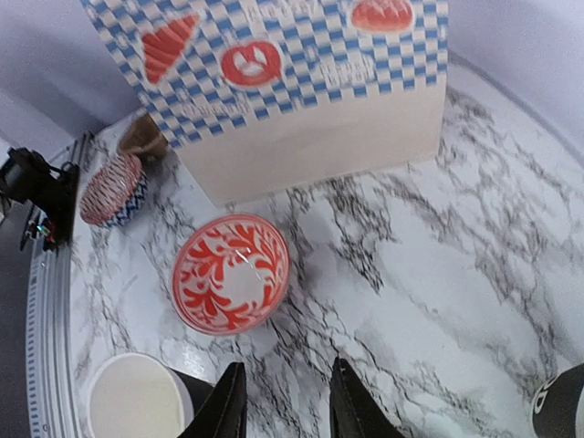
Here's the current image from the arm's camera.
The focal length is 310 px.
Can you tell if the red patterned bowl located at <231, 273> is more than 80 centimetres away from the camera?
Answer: No
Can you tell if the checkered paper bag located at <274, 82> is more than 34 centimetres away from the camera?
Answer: No
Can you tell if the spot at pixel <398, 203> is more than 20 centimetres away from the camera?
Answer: Yes
